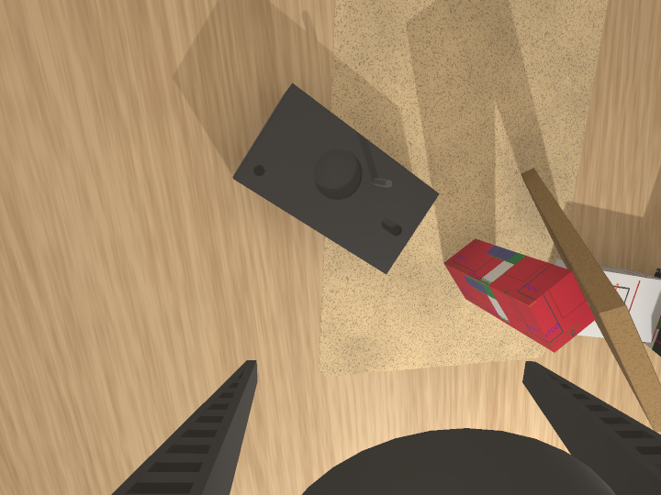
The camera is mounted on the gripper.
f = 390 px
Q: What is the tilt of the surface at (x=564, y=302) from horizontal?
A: approx. 0 degrees
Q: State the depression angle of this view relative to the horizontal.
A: approx. 71 degrees
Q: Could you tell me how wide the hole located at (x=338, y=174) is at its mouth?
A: approx. 4cm
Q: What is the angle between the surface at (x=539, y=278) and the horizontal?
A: approx. 90 degrees
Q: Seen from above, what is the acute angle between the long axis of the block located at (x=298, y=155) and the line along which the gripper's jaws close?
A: approx. 33 degrees
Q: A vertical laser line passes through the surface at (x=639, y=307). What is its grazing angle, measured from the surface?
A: approx. 90 degrees
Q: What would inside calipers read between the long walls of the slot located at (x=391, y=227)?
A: approx. 1cm
